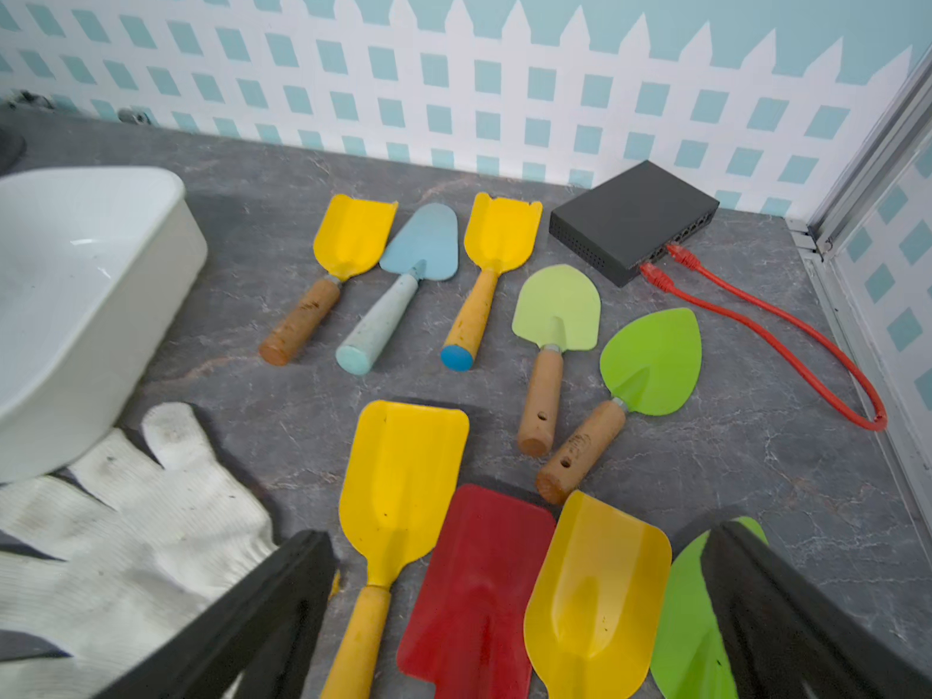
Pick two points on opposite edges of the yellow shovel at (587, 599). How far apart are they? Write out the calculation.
Real span ≈ 7.0 cm
Endpoints: (534, 588), (660, 615)
Span in pixels = sqrt((660 - 534)^2 + (615 - 588)^2) = 129 px
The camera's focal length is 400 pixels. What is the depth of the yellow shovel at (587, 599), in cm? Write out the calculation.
Depth = focal length * real span / span in pixels = 400 * 7.0 / 129 = 21.7 cm
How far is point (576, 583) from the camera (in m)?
0.219
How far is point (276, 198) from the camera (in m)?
0.441
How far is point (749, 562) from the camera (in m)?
0.079
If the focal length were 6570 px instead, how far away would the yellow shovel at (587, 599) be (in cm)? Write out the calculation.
Depth = focal length * real span / span in pixels = 6570 * 7.0 / 129 = 356.5 cm
